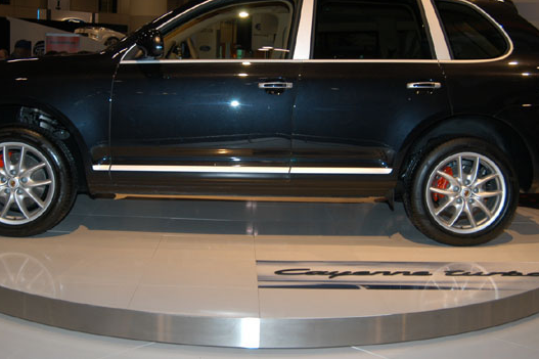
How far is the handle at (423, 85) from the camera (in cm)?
436.7
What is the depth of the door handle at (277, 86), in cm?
434.5
